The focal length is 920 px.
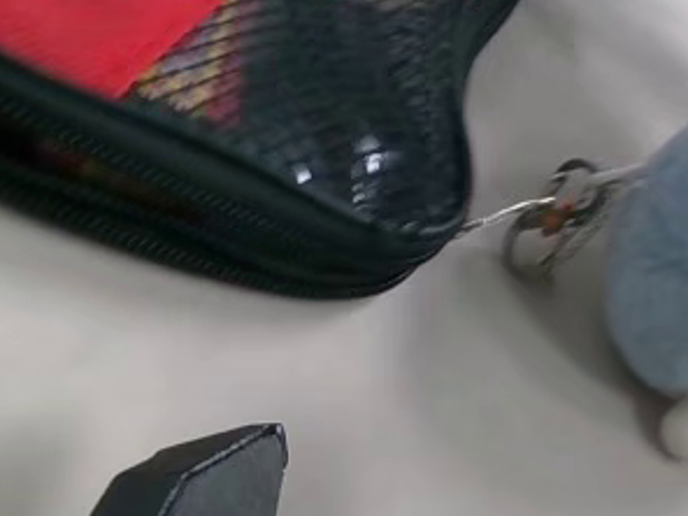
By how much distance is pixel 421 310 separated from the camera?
0.202 meters

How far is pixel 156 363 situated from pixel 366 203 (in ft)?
0.161

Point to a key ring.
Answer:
(554, 212)

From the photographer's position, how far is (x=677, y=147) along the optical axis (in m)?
0.189

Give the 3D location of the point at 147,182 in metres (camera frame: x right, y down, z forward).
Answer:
(-0.033, -0.013, 0.168)

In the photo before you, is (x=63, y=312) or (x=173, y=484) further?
(x=63, y=312)

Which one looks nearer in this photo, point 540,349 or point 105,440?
point 105,440

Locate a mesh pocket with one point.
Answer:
(301, 84)

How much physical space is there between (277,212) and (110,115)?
3.2 cm

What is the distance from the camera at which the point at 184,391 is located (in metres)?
0.167

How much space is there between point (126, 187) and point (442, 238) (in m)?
0.061

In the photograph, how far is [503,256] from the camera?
0.225m

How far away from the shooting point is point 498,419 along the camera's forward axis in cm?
19.3

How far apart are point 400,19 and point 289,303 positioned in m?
0.079

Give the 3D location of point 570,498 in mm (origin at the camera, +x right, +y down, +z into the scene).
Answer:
(48, 52, 188)

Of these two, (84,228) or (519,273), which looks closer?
(84,228)

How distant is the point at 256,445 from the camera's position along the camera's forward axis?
97 millimetres

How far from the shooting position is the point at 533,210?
8.82 inches

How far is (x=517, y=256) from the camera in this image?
8.61 inches
